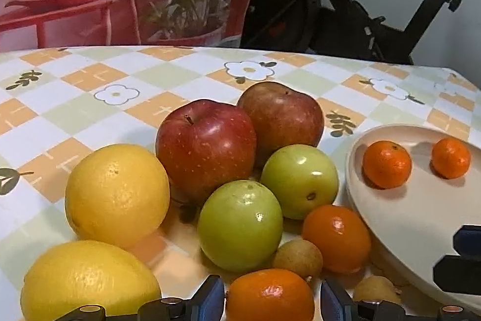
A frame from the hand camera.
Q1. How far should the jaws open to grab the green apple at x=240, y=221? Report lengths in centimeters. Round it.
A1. About 4 centimeters

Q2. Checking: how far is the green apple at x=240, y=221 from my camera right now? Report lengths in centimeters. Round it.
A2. About 18 centimeters

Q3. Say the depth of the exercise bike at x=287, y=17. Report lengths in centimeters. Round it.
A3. About 128 centimeters

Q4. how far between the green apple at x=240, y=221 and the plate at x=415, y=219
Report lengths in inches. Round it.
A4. About 6 inches

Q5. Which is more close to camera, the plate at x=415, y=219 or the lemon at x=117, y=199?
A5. The lemon

